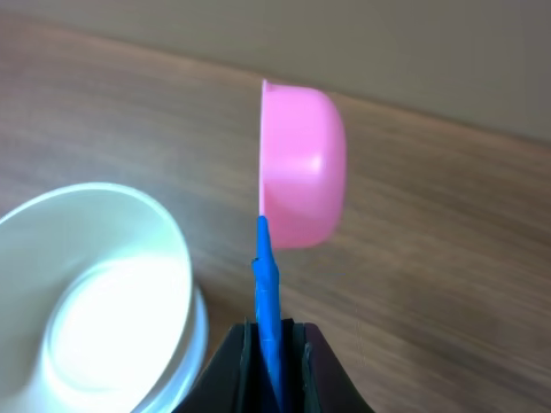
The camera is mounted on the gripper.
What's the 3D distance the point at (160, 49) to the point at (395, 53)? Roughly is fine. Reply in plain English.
Around 315 mm, point to point.
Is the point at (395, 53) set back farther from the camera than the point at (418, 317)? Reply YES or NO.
YES
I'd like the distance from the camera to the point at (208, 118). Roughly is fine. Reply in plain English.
It's roughly 429 mm from the lens.
